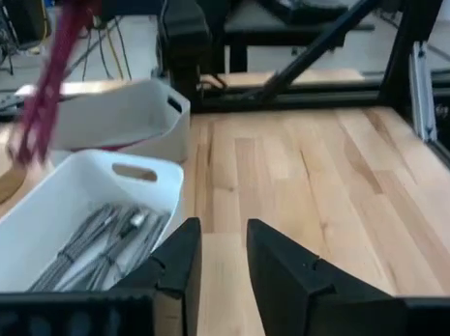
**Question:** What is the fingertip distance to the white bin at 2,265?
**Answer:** 25.8cm

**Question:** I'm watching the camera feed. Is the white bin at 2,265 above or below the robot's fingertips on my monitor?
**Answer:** below

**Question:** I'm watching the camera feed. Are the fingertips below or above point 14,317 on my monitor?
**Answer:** above

